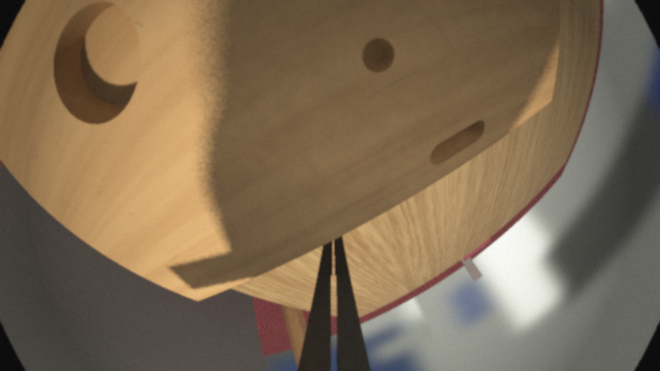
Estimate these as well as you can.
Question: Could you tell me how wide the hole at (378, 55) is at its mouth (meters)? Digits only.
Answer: 0.007

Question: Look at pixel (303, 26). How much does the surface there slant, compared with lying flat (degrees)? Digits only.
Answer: 0

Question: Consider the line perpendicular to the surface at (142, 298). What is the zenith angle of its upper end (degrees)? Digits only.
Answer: 90

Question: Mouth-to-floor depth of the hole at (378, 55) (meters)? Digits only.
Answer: 0.005

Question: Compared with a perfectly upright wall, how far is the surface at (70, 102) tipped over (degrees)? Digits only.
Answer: 1

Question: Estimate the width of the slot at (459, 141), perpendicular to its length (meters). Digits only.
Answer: 0.009

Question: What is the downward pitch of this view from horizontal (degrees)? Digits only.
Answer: 45

